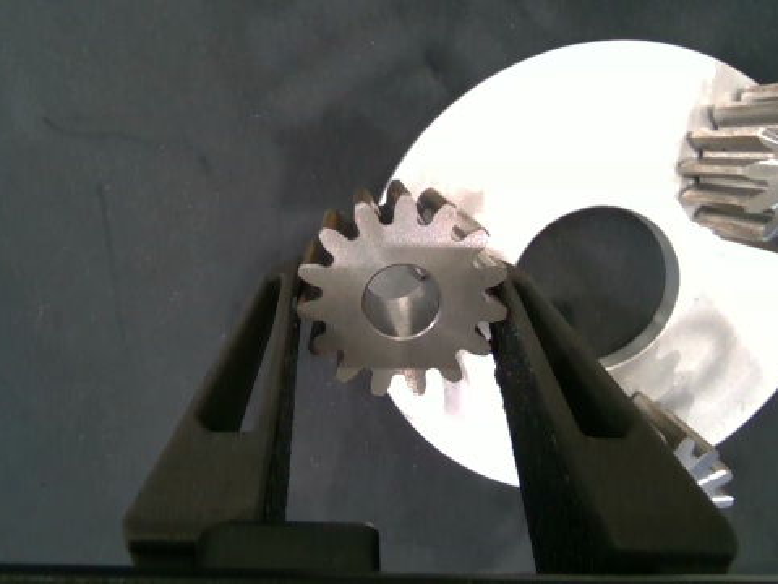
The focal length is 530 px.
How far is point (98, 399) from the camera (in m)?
0.174
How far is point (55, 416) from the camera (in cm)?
17.6
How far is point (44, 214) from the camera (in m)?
0.158
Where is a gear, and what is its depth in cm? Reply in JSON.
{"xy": [389, 330], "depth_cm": 11.0}
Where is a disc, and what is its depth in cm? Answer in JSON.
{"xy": [559, 143], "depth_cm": 14.4}
